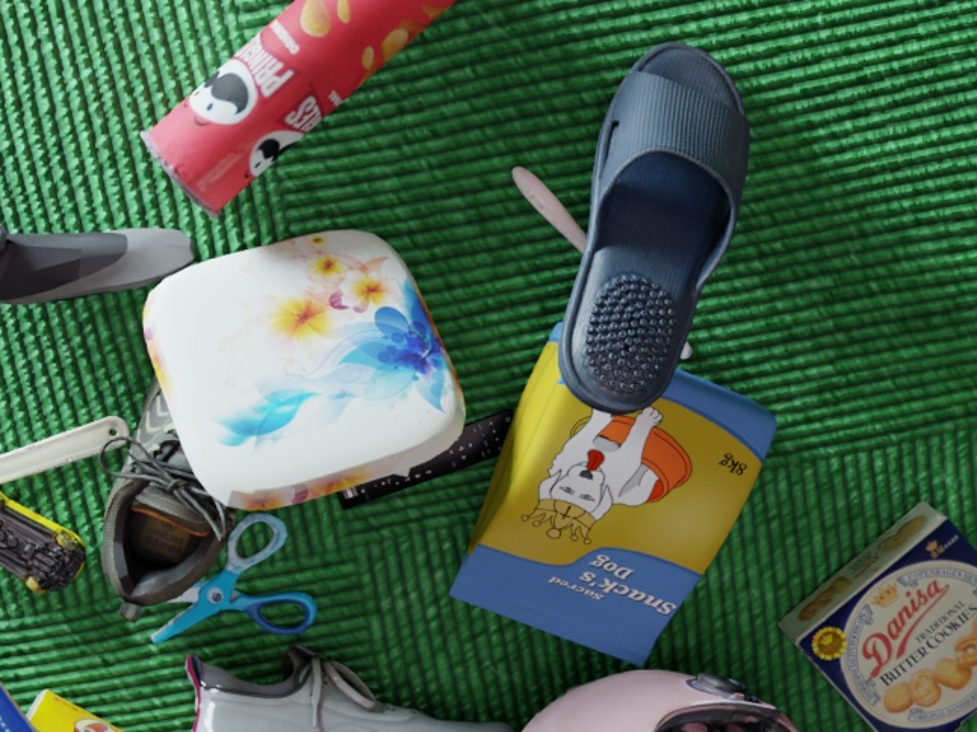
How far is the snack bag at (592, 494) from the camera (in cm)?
96.2
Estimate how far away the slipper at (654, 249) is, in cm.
87.9
